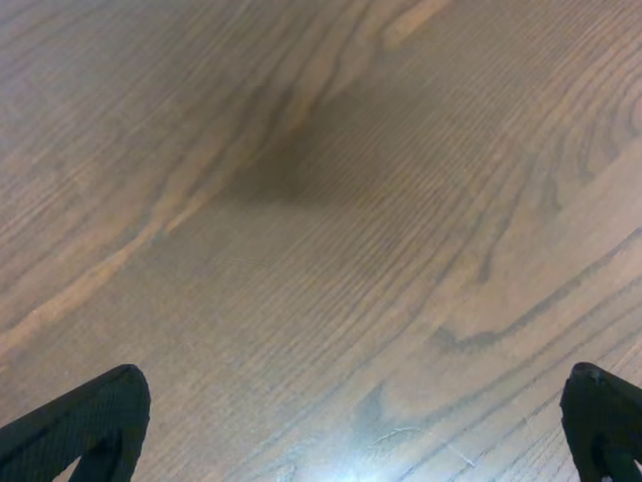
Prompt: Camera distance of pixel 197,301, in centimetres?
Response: 31.5 centimetres

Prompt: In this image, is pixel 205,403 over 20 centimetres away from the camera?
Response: yes

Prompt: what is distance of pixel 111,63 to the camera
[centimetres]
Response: 36.3 centimetres

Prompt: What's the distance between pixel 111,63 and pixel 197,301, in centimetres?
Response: 21.1 centimetres

